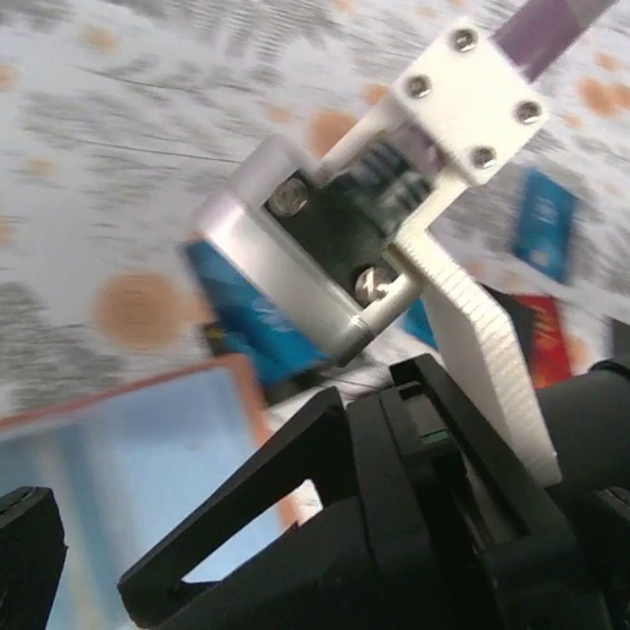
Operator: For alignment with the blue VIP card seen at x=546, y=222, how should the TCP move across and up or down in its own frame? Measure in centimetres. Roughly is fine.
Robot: 17 cm right, 4 cm down
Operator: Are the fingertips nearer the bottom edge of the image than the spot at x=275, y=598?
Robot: no
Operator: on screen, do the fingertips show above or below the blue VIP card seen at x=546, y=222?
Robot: below
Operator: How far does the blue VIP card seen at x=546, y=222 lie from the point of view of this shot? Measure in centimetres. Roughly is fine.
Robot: 42 cm
